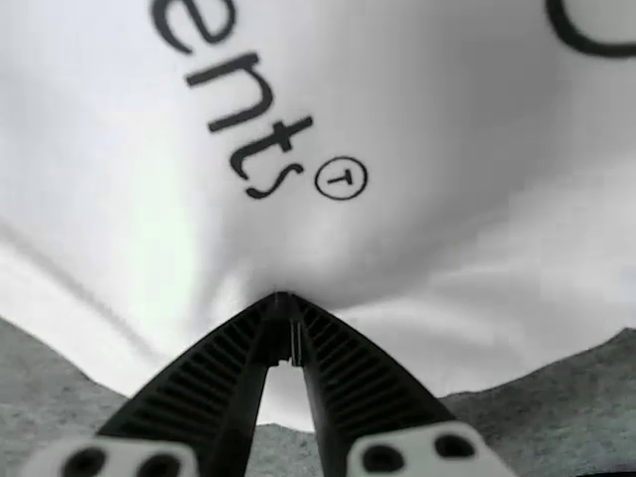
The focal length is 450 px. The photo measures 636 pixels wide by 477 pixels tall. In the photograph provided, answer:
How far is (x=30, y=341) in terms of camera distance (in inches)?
5.35

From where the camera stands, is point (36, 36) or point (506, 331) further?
point (506, 331)

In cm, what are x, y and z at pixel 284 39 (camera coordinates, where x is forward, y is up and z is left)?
(8.7, 3.7, 0.4)

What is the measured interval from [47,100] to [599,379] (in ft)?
0.67

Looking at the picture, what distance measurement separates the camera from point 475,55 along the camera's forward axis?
8.9 cm

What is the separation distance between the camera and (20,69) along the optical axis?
0.09m

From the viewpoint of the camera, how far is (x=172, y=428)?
8.2 cm

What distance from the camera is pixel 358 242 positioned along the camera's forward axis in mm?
119

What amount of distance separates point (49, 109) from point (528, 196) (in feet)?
0.36

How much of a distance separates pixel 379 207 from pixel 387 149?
0.02 m

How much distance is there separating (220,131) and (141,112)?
16mm

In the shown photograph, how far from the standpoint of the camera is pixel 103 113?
0.307 ft

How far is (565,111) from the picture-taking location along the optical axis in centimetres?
9.9

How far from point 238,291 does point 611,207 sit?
3.94 inches

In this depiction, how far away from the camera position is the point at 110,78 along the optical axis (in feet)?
0.29

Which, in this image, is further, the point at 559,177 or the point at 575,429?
the point at 575,429

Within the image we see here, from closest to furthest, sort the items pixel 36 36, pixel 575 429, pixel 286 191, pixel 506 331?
pixel 36 36, pixel 286 191, pixel 506 331, pixel 575 429

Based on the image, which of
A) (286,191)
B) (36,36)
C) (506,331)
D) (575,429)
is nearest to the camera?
(36,36)

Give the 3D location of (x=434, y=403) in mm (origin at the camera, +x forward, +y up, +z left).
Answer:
(88, -33, -25)

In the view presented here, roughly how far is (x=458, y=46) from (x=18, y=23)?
8.1cm

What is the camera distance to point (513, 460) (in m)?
0.22

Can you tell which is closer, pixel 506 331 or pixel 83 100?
pixel 83 100

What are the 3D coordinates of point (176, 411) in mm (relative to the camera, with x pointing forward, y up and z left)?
(87, -34, 25)
